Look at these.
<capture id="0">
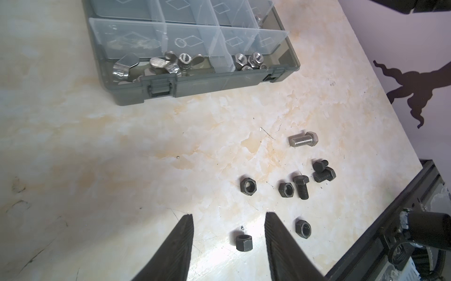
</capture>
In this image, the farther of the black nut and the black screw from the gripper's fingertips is the black screw.
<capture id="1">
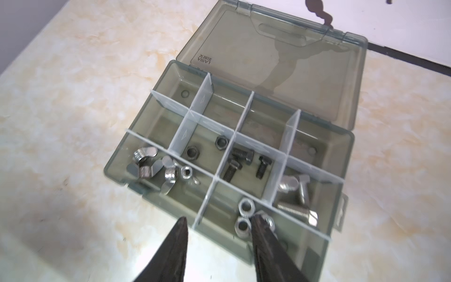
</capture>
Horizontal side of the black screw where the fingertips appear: left
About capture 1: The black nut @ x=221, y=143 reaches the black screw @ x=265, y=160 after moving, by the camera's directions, 6.6 cm right, 2.2 cm down and 2.5 cm back.
